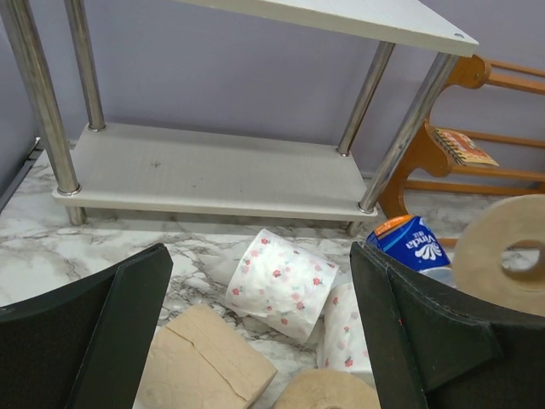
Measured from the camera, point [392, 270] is 10.6 cm away.
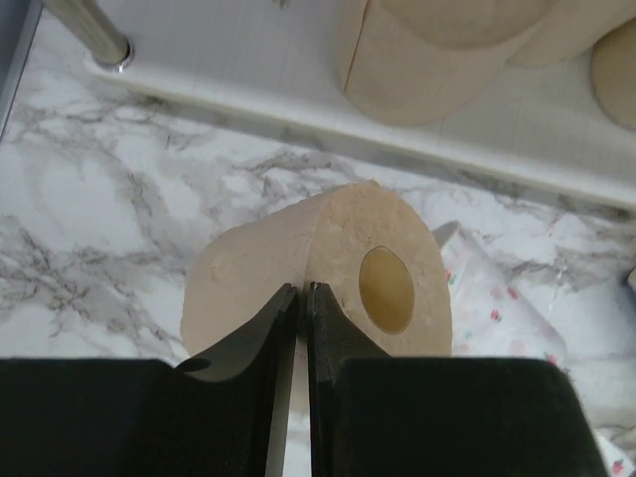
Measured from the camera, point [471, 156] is 29.2 cm away.
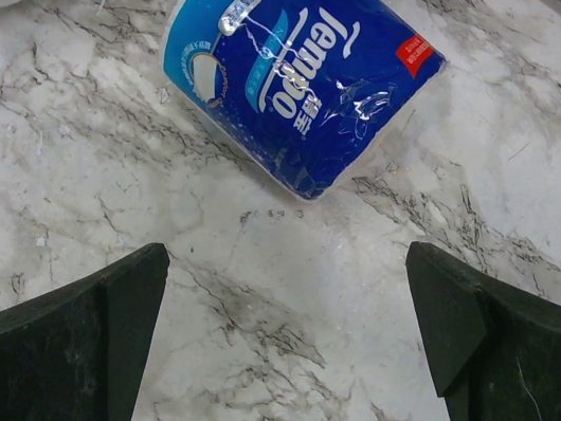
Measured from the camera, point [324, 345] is 27.5 cm away.
